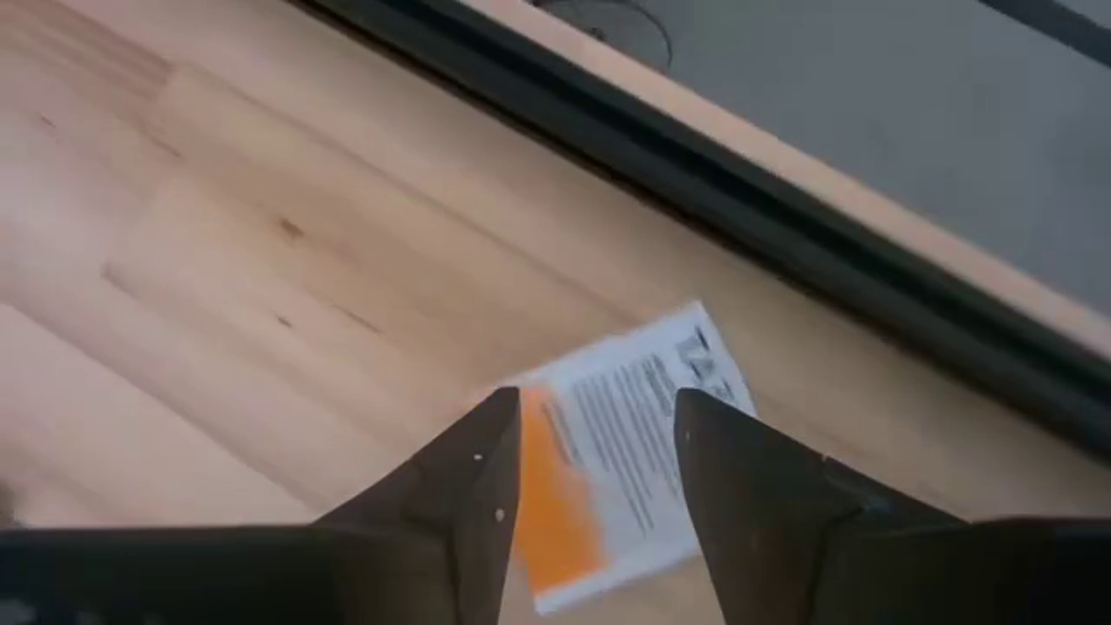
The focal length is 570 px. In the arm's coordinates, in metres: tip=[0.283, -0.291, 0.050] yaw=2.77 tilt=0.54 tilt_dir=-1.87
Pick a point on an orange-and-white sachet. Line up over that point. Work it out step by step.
Orange-and-white sachet: at (608, 455)
Going straight down, the gripper lands at: (595, 413)
Offset right in the image ~ 0.003 m
Offset up in the image ~ -0.012 m
Image right, in the arm's axes = (cos(yaw), sin(yaw)) = (cos(2.77), sin(2.77)) = (-0.932, 0.363)
Image up, in the arm's axes = (-sin(yaw), cos(yaw)) = (-0.363, -0.932)
Move = offset right * image right + offset up * image up = 0.003 * (-0.932, 0.363) + (-0.012) * (-0.363, -0.932) = (0.002, 0.012) m
Target = tip + move = (0.283, -0.291) + (0.002, 0.012) = (0.285, -0.279) m
Distance to move = sqrt(0.002**2 + 0.012**2) = 0.012 m
Lined up before moving (within 0.02 m)? 0.012 < 0.02, so yes
